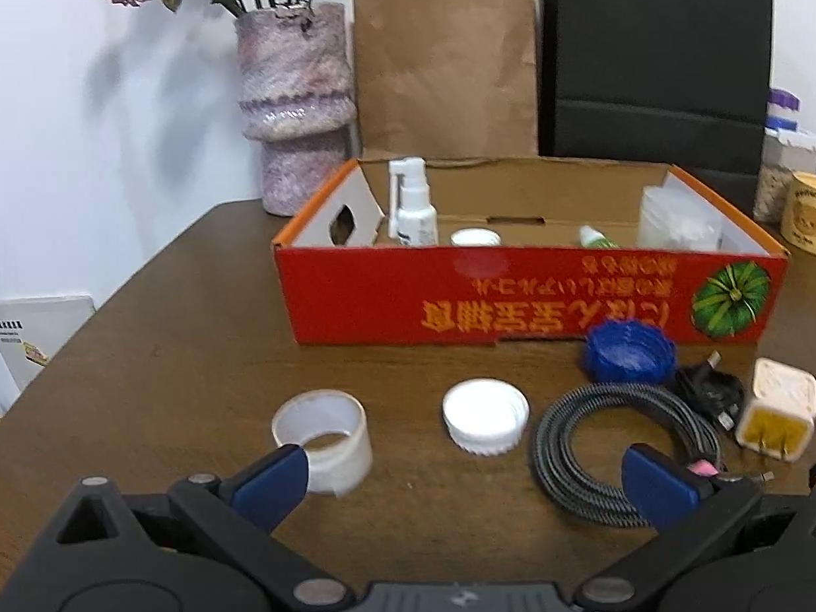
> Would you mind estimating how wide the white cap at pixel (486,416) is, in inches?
Best guess: 1.6 in.
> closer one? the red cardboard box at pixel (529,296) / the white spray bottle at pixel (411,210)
Looks like the red cardboard box.
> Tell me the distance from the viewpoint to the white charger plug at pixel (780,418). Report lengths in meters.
About 0.210 m from the camera.
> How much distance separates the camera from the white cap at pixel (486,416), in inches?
It's 9.4 in away.
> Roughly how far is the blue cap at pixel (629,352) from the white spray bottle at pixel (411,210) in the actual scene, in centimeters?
approx 18.1 cm
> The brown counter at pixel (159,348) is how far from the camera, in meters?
Its depth is about 0.313 m.
